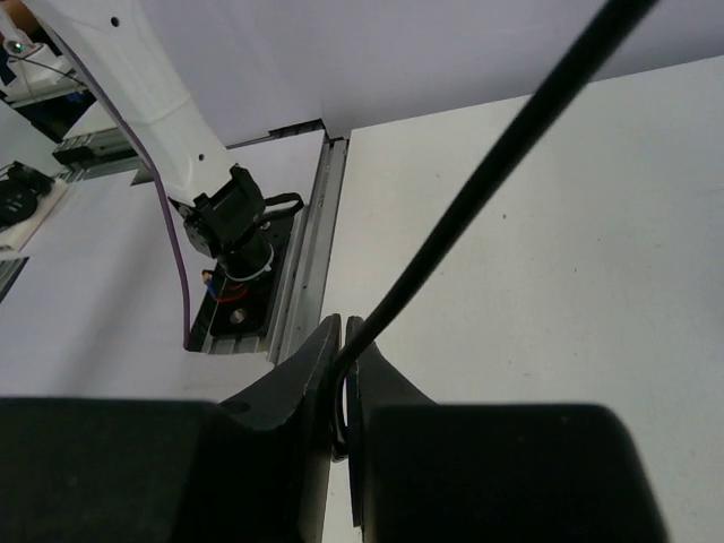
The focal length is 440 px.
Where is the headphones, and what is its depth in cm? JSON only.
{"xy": [24, 186], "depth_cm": 76.1}
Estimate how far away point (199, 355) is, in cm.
49.9
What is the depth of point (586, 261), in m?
0.44
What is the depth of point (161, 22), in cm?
64.1
